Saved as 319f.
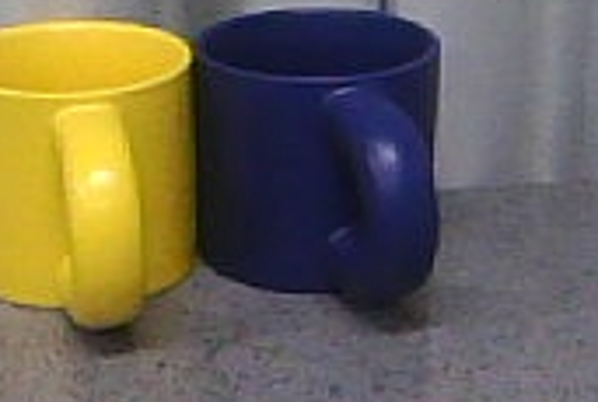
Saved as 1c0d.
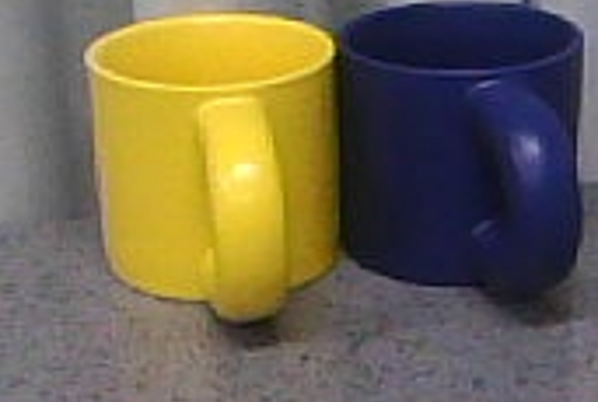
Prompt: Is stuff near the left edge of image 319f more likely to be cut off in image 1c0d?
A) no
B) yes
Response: A)

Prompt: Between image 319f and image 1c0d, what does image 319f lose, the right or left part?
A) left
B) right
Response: A)

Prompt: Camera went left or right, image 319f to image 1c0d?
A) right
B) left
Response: B)

